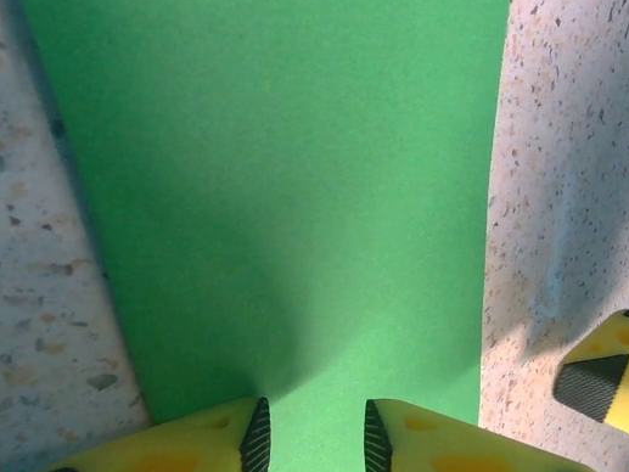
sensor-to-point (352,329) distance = 10.5 centimeters
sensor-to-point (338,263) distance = 9.8 centimeters
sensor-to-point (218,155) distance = 7.5 centimeters
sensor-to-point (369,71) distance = 9.0 centimeters
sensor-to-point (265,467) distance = 8.8 centimeters
